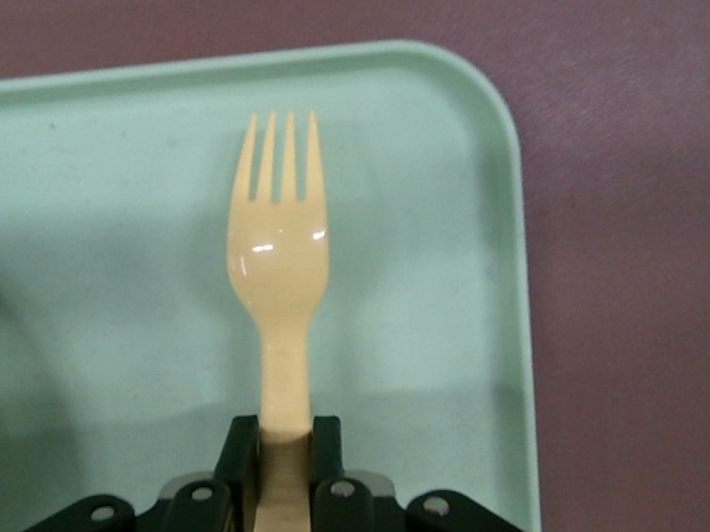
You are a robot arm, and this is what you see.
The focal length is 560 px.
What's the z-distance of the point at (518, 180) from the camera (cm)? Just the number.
15.9
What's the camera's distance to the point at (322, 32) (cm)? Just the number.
15.5
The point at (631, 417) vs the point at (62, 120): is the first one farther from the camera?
Yes
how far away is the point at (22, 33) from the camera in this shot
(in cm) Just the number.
14.9
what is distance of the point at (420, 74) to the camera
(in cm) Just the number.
15.6
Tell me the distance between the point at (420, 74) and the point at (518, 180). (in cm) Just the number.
4.1
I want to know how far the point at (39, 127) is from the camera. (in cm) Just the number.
15.1
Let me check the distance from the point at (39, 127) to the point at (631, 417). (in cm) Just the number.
19.9
